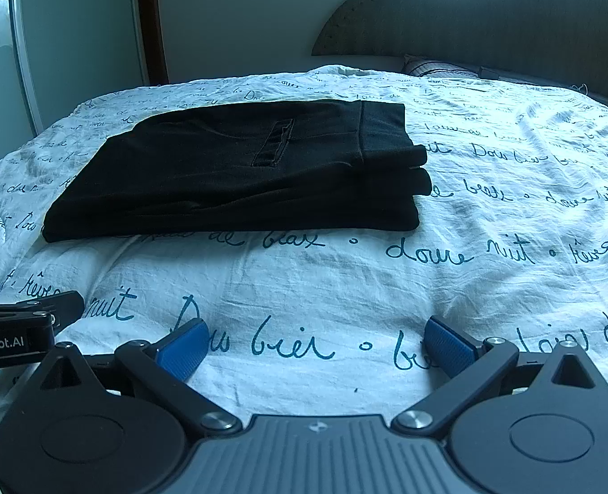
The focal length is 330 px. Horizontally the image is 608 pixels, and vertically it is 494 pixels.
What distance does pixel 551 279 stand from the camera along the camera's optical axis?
141mm

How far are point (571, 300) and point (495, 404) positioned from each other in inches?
4.71

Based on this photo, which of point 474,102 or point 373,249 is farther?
point 474,102

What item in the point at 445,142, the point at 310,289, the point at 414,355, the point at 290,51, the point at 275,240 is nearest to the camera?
the point at 414,355

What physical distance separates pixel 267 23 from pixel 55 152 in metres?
1.158

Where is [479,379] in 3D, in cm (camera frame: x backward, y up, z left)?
(-6.7, -3.2, -4.1)

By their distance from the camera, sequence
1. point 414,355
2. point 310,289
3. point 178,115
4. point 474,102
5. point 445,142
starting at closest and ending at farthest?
point 414,355 → point 310,289 → point 445,142 → point 178,115 → point 474,102

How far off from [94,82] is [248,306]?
1.311 metres

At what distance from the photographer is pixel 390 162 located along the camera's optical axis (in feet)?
0.616

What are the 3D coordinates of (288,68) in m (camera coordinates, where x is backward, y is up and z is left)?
(-1.273, 0.751, 0.068)

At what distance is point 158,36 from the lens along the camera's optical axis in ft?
4.059

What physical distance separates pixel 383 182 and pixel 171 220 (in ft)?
0.408

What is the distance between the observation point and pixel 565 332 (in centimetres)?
11.6

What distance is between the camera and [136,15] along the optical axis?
112.4 cm

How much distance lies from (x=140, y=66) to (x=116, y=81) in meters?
0.206

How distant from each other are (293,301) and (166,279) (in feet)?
0.229

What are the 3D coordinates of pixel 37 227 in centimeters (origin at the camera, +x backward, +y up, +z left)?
(-21.8, 1.6, 22.7)

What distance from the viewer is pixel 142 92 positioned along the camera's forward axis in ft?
2.031

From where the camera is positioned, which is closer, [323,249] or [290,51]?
[323,249]

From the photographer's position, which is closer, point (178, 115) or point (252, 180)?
point (252, 180)

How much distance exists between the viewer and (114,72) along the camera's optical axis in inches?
42.81

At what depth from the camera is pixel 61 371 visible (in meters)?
0.070

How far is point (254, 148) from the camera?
24.3cm
